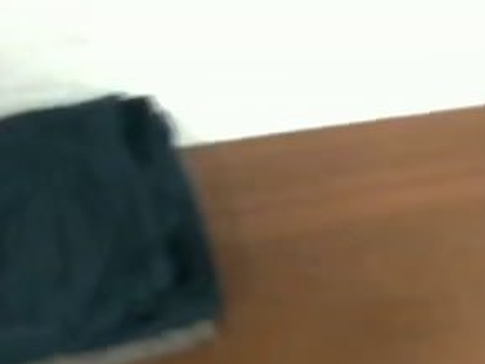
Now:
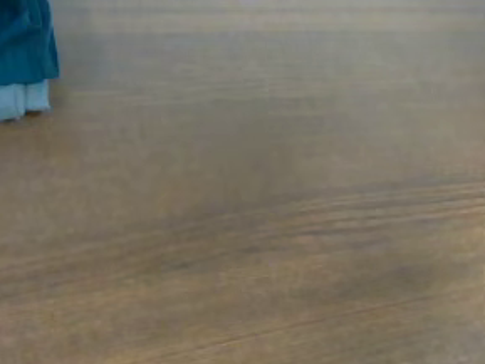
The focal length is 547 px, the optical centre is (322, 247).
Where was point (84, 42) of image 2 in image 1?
[237, 251]
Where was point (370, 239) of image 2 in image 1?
out of view
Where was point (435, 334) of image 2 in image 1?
out of view
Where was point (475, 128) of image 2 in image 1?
out of view
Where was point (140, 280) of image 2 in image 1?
out of view
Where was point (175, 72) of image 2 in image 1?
[310, 277]
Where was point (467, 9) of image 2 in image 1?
out of view
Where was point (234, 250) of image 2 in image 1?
out of view
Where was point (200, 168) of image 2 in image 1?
out of view
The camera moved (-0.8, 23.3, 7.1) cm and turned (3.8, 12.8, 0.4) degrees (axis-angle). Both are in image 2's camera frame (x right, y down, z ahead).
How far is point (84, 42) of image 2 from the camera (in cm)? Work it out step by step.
Match in image 1: (237, 251)
Lens distortion: small
Corrected for the turn = (237, 251) rotated by (-3.8, -12.8, -0.4) degrees = (105, 290)
Shift in y = 290 - 42 = 248 px
Pixels from centre = 290 - 247 = 43 px
Depth = (focal length * move down - pixels from centre * move ahead) / shift = (547 * 23.3 - 43 * 7.1) / 248 = (12745.1 - 305.3) / 248 = 12439.8 / 248 = 50.2 cm
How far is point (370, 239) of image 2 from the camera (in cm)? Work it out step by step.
Match in image 1: out of view, so can't triangulate
Estimated depth ≈ 44.0 cm
